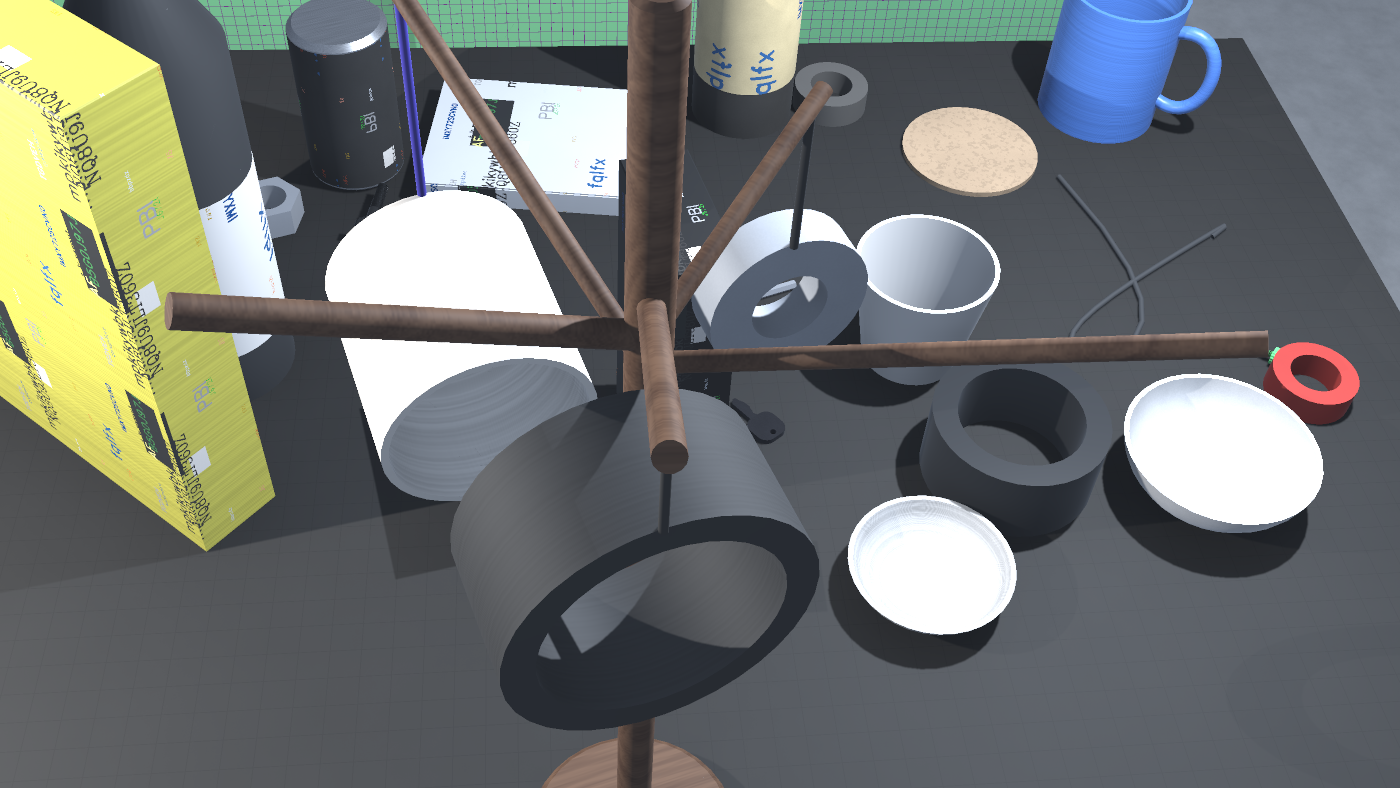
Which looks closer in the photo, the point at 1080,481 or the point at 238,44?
the point at 1080,481

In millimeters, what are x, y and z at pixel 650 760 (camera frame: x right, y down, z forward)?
(-22, 164, 659)

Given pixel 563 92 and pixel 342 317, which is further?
pixel 563 92

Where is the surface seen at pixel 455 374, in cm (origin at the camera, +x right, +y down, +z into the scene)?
(-8.5, -0.7, 51.2)

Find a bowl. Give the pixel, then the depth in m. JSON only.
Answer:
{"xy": [932, 565], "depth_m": 0.845}

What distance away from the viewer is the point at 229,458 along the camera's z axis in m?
0.807

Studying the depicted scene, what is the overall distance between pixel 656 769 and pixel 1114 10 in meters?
0.711

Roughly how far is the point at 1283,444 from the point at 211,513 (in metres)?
0.632

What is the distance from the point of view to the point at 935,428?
0.860 m

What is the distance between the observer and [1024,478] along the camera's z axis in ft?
2.738

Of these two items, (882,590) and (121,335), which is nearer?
(121,335)

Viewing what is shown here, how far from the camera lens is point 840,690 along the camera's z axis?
0.792 meters

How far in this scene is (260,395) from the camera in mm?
910

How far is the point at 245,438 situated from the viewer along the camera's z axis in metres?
0.810

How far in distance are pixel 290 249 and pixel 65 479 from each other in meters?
0.224

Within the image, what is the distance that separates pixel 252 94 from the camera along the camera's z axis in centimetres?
111.1

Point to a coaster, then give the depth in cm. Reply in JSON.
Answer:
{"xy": [969, 152], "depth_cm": 110.0}

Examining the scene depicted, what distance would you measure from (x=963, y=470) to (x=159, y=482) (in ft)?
1.476

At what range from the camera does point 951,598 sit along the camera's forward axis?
830mm
